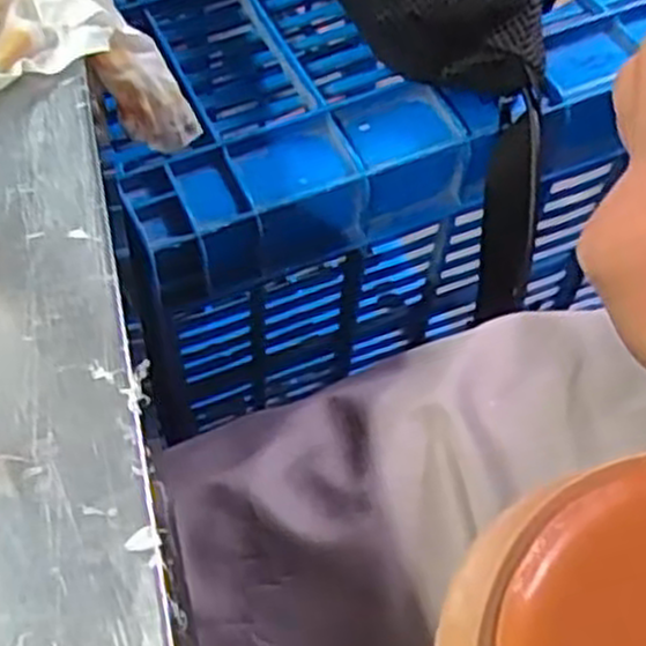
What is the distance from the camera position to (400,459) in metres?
0.37

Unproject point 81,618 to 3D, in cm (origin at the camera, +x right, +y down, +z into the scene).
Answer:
(-6.2, 7.5, 22.9)

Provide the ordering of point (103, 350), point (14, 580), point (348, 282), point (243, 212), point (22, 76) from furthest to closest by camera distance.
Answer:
point (348, 282) > point (243, 212) > point (22, 76) > point (103, 350) > point (14, 580)

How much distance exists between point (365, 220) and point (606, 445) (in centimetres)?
19.8

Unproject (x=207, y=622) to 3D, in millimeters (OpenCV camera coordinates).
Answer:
(-48, 124, 376)

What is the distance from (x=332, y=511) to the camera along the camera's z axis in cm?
37.3

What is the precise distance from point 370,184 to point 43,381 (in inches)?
9.49

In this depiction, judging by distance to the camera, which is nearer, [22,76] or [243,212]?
[22,76]

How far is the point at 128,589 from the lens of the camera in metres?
0.23

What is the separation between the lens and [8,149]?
30.9 cm

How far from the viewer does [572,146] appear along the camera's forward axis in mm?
508

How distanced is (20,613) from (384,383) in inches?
9.02

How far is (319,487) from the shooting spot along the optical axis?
382mm

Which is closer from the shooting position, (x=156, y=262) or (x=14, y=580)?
(x=14, y=580)

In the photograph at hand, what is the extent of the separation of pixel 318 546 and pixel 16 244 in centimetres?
17.1

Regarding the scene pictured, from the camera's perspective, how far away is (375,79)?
0.49 metres

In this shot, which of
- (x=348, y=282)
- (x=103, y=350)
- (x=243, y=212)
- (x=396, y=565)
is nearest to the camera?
(x=103, y=350)

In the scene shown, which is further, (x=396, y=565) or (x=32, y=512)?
(x=396, y=565)

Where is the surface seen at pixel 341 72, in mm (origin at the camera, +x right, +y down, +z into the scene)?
(10, -138, 496)

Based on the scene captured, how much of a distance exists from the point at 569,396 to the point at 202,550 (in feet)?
0.54

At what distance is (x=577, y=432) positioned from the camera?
34.2 centimetres

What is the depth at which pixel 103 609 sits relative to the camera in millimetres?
230

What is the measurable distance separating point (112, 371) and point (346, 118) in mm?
247
